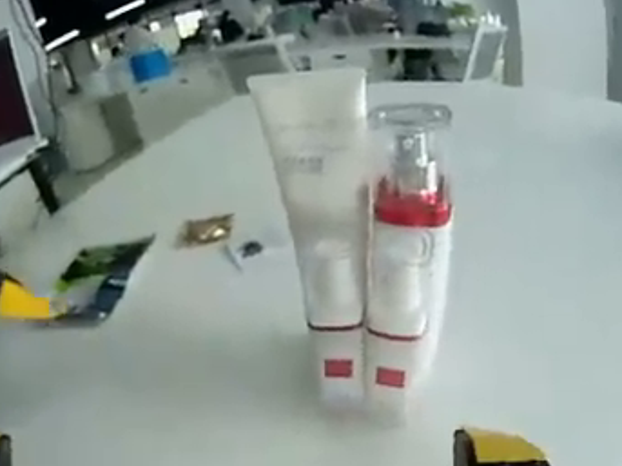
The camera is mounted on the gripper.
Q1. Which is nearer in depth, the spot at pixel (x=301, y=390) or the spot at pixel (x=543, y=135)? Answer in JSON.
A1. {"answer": "spot at pixel (x=301, y=390)"}

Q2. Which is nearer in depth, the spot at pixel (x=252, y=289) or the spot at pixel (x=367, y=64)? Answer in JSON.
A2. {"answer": "spot at pixel (x=252, y=289)"}

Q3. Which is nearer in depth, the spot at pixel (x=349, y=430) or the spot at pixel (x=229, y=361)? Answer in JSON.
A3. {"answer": "spot at pixel (x=349, y=430)"}

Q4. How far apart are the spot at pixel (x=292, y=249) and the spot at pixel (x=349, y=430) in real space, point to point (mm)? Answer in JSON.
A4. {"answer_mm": 210}

